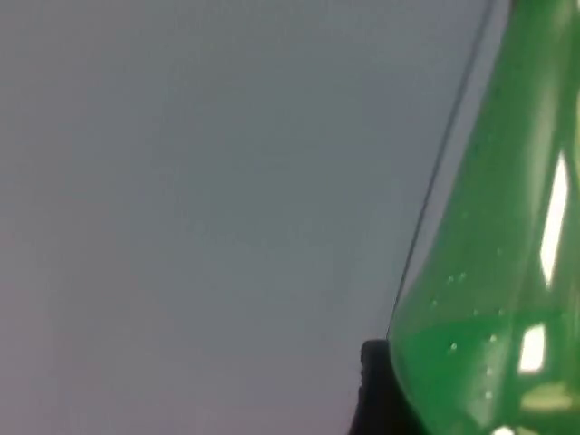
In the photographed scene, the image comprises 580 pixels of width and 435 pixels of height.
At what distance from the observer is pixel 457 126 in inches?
12.91

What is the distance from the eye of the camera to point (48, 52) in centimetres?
33.0

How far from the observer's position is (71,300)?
367mm

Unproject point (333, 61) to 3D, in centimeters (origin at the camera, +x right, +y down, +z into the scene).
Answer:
(2.3, -9.7, 32.4)

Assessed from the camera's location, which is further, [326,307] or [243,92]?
[326,307]

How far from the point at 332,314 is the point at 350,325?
0.050ft

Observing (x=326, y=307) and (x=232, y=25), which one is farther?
(x=326, y=307)

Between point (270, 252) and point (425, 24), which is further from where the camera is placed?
point (270, 252)

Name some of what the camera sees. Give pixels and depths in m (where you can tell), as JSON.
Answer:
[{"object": "grey wall", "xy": [200, 181], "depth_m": 0.344}, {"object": "green bottle", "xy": [494, 273]}]

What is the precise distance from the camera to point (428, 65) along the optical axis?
1.052ft

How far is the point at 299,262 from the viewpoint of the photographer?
1.165 feet

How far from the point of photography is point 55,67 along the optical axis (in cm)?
33.2

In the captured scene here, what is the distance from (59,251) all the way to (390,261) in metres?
0.212

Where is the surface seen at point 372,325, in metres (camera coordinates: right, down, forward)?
(0.053, 0.066, 0.372)

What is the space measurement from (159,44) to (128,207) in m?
0.100

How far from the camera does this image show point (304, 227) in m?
0.347

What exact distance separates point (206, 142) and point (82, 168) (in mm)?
79

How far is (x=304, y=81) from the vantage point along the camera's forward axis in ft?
1.072
